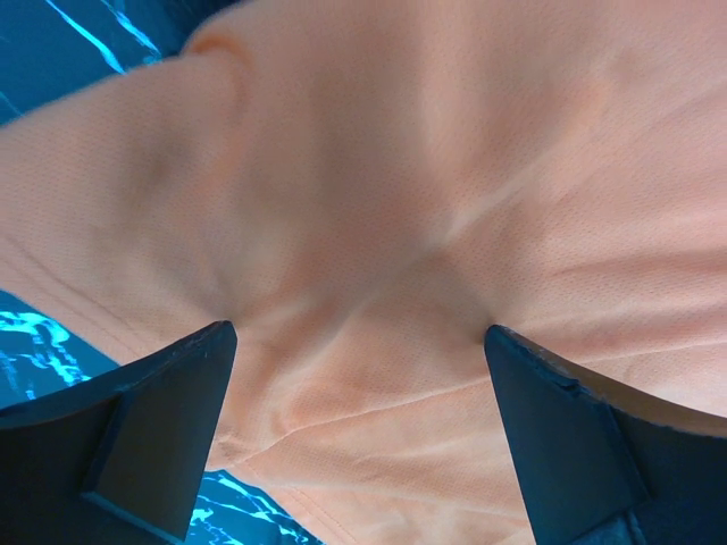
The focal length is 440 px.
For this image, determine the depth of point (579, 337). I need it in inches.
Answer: 6.1 in
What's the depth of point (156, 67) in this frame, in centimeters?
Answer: 11.1 cm
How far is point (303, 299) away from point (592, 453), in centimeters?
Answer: 9.6 cm
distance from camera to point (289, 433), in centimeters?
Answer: 18.9 cm
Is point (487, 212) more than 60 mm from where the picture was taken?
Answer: yep
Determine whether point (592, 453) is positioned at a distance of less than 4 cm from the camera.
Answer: nope
